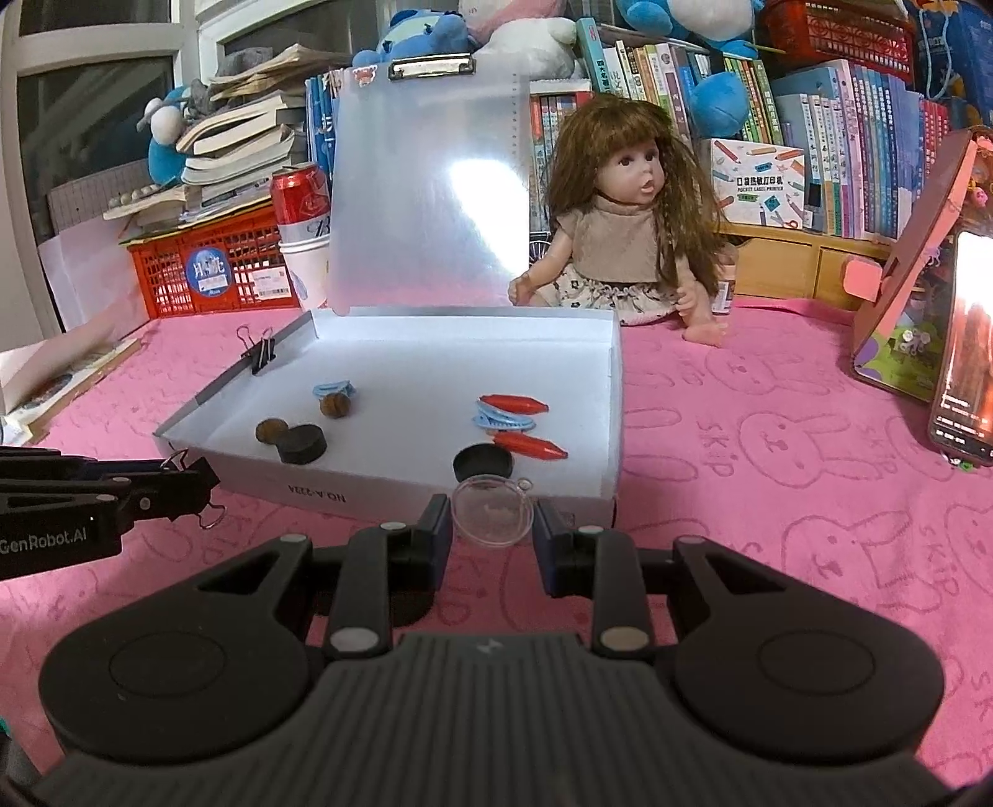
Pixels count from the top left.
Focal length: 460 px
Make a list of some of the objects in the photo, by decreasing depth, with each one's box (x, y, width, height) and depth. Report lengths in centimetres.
red plastic basket: [128, 205, 171, 113]; 57.1 cm
transparent clipboard: [328, 55, 203, 259]; 47.1 cm
red soda can: [271, 163, 59, 81]; 44.2 cm
white box: [698, 138, 108, 92]; 41.7 cm
doll: [508, 94, 222, 251]; 39.9 cm
white box: [155, 307, 467, 220]; 34.4 cm
brown nut: [320, 392, 31, 27]; 31.8 cm
brown nut: [255, 418, 34, 27]; 29.4 cm
blue hair clip: [473, 401, 63, 30]; 29.3 cm
black round cap: [275, 424, 52, 41]; 28.1 cm
black round cap: [452, 443, 61, 40]; 26.5 cm

